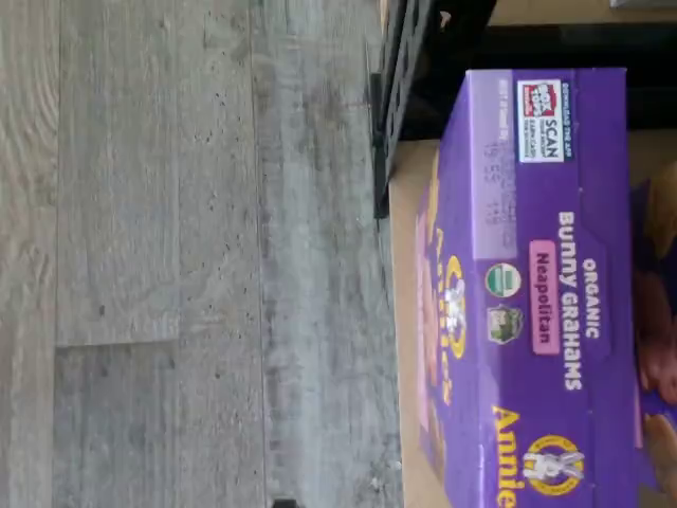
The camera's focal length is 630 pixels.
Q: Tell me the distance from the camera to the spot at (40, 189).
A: Approximately 46.0 centimetres.
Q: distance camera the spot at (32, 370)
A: Approximately 43.9 centimetres.
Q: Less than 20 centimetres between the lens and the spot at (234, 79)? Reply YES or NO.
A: NO.
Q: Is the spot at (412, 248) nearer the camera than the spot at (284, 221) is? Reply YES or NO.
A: YES.
